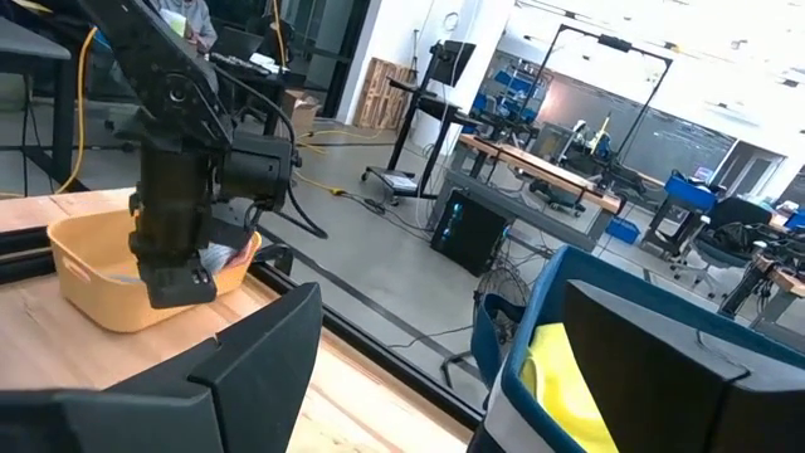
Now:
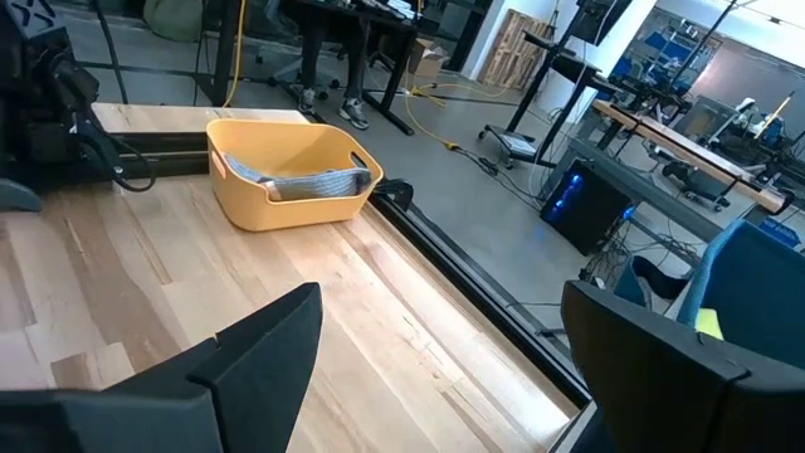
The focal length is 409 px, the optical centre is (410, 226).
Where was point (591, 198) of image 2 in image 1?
[473, 223]
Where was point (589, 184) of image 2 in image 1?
[468, 210]
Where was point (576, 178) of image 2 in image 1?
[457, 206]
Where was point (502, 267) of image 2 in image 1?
[404, 302]
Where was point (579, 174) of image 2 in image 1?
[458, 202]
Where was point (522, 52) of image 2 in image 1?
[391, 95]
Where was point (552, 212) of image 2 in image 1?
[442, 240]
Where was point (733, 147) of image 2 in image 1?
[579, 161]
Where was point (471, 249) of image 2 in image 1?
[372, 292]
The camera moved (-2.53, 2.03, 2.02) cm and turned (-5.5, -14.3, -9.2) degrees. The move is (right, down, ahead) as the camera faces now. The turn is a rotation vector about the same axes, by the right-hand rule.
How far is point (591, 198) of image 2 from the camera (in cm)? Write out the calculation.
Match in image 1: (473, 223)
Lens distortion: small
With the camera's turn undone = (473, 223) rotated by (5.5, 14.3, 9.2) degrees = (587, 201)
Disparity in x = 587 − 591 = -4 px, too small to triangulate
Depth ≈ 286.9 cm
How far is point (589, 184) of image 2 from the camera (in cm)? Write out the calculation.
Match in image 1: (468, 210)
Lens distortion: small
With the camera's turn undone = (468, 210) rotated by (5.5, 14.3, 9.2) degrees = (584, 187)
Disparity in x = 584 − 589 = -5 px, too small to triangulate
Depth ≈ 288.4 cm
